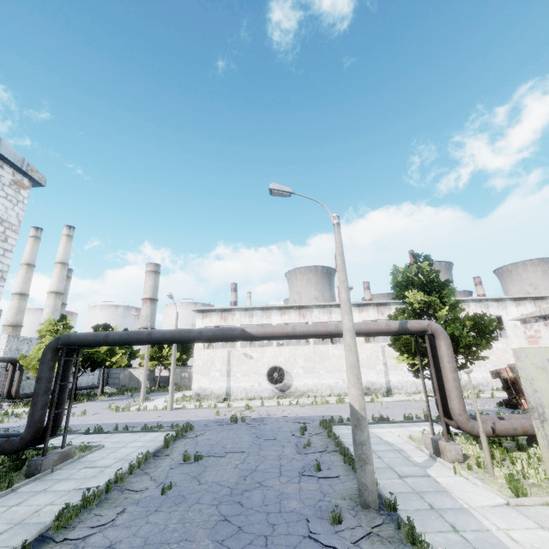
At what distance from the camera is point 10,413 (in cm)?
2511

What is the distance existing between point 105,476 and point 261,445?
650 cm

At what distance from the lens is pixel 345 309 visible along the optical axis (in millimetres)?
8984

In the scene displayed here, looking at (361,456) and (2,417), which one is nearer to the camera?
(361,456)

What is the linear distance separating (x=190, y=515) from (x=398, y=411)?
17832mm

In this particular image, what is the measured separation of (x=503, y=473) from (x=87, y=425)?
936 inches

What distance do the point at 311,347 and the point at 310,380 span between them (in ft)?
11.1

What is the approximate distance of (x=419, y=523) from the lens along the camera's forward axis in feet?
21.7

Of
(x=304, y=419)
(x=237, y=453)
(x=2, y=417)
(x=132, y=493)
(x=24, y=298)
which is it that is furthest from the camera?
(x=24, y=298)

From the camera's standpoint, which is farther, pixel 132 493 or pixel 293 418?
pixel 293 418

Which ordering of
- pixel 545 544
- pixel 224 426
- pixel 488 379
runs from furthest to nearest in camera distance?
pixel 488 379
pixel 224 426
pixel 545 544

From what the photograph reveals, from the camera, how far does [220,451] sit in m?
12.5

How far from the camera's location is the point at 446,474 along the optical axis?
30.5ft

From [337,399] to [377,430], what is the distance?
505 inches

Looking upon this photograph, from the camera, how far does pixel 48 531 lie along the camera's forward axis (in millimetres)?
6754

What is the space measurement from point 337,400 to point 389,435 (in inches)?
536

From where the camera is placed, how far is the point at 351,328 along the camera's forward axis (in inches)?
345

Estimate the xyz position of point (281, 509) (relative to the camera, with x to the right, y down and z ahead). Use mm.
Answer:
(198, 6407, 7469)

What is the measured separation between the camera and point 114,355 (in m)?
37.0

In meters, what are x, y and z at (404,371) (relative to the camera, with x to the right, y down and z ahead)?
(13.99, 10.39, 29.55)

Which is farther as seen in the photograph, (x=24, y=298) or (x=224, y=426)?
(x=24, y=298)

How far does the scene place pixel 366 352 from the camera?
3017cm

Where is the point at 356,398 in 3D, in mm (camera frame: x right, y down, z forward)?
(2429, 3676, 8141)
